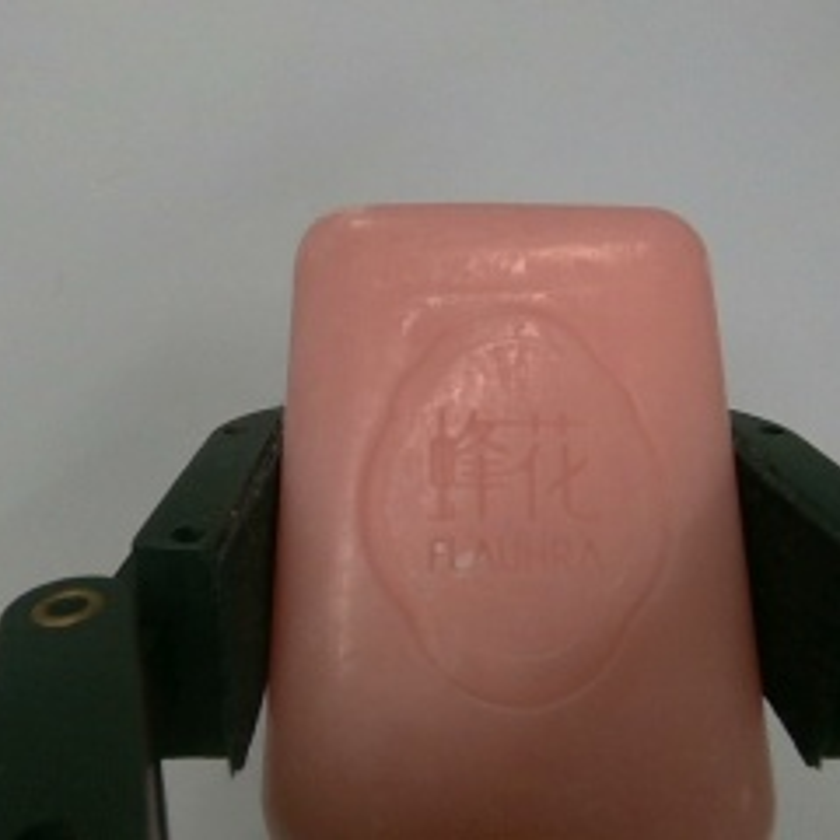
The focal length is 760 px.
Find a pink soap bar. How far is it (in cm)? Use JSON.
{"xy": [512, 673], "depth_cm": 7.0}
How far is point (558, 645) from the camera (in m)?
0.070
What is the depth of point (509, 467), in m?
0.074
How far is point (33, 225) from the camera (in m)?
0.190
